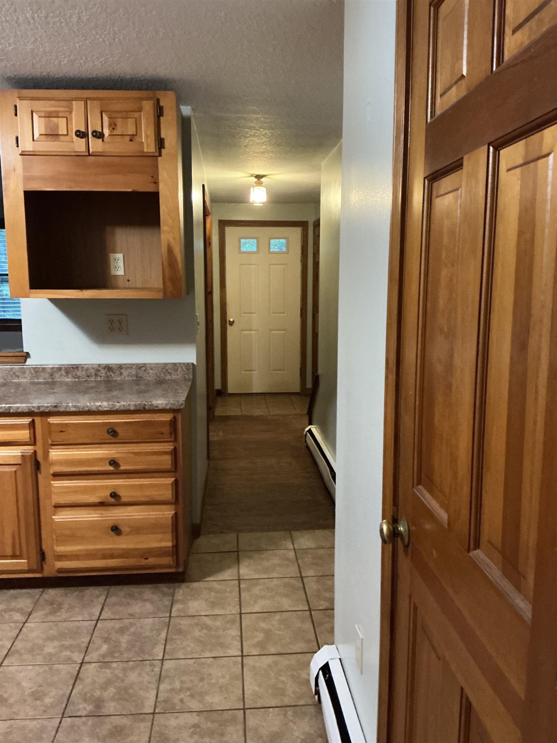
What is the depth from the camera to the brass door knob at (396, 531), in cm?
126.3
